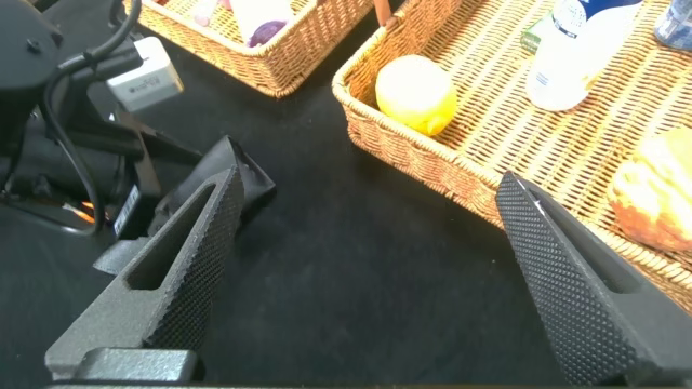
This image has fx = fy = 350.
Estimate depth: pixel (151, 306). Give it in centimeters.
7.5 cm.
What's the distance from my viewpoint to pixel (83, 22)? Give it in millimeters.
598 mm.
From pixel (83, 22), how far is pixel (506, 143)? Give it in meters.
0.705 m.
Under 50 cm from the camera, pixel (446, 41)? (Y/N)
Y.
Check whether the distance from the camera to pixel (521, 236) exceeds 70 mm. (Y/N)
Y.
